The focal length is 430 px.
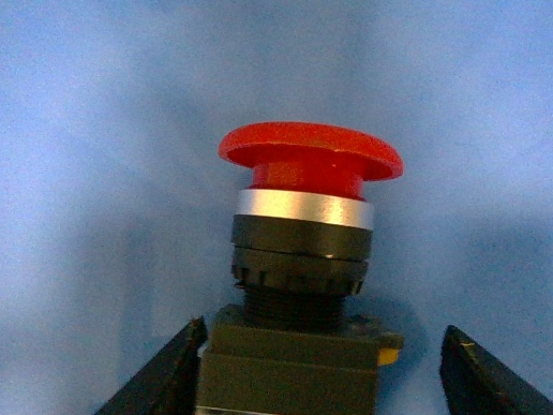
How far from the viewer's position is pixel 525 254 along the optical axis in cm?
11.3

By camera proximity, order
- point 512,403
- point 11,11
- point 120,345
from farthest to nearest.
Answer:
point 11,11 → point 120,345 → point 512,403

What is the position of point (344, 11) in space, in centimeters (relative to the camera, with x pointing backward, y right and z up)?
(-12.6, 2.0, 5.7)

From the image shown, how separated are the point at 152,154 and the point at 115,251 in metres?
0.028

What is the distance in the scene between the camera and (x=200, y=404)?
73mm

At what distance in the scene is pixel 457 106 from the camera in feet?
0.394

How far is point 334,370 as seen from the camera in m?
0.074

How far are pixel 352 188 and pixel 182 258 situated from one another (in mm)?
49

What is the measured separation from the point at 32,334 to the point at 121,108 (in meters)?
0.065

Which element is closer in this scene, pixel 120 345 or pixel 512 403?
pixel 512 403

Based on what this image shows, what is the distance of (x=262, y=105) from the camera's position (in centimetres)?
11.9

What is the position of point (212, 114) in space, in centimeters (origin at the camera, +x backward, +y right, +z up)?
(-11.9, -1.7, 2.5)

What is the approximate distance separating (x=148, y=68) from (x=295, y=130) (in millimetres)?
62

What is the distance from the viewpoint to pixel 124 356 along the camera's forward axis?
10.6 cm

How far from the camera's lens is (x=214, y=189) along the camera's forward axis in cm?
11.4

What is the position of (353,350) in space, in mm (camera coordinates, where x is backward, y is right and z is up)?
(-75, 14, -26)

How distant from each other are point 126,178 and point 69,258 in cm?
2.6

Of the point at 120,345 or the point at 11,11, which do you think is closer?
the point at 120,345

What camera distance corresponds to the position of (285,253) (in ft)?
0.265

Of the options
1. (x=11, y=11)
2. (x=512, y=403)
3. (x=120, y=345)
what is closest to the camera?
(x=512, y=403)

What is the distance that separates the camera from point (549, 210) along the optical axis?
115 mm

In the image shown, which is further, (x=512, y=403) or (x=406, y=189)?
(x=406, y=189)

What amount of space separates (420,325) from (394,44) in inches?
3.09
